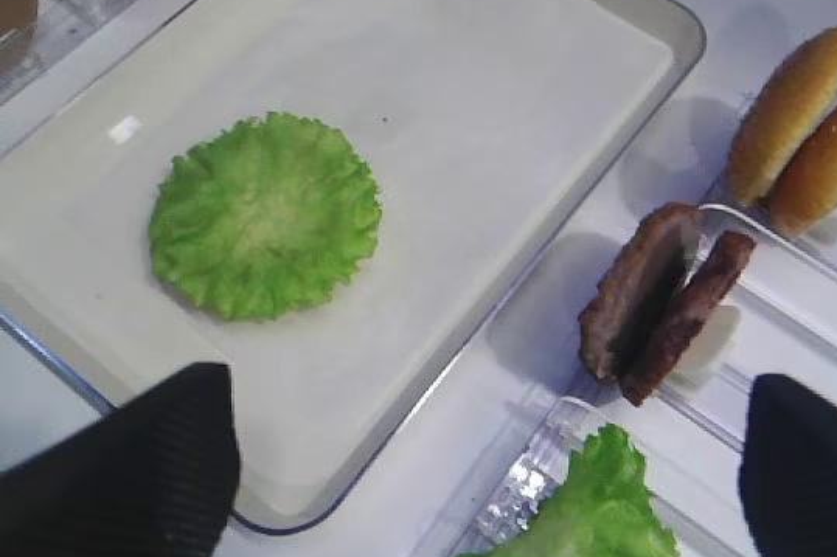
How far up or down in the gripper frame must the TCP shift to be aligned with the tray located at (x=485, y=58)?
0.8 centimetres up
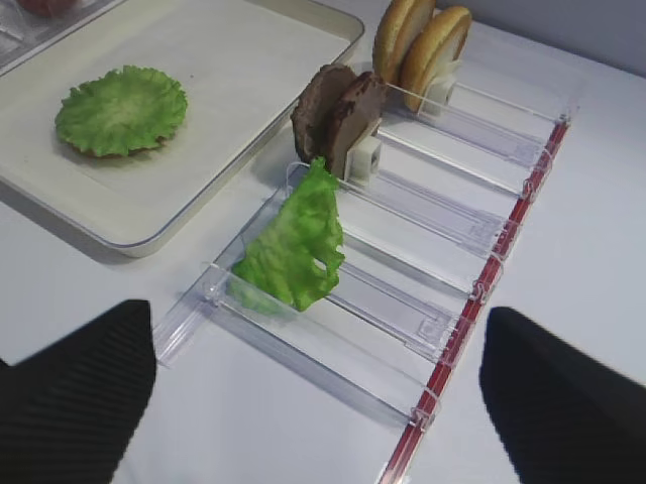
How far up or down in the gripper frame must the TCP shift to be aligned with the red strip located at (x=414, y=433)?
16.7 centimetres down
